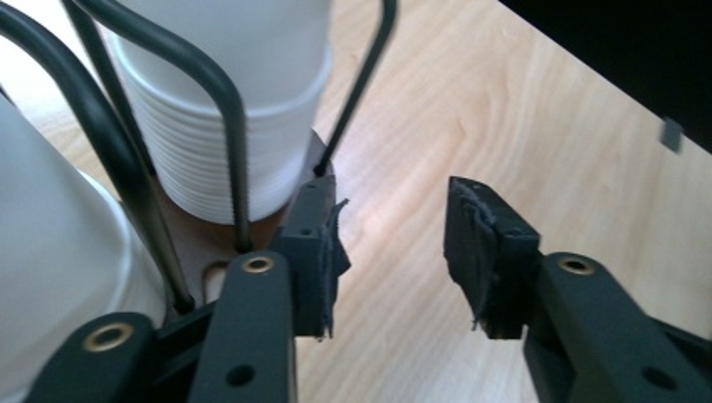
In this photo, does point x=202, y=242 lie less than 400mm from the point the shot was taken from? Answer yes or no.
yes

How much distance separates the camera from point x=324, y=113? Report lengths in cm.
25.7cm

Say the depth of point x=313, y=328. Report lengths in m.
0.078m

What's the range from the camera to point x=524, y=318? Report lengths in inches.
3.1in

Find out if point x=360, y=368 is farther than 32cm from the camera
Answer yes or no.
no

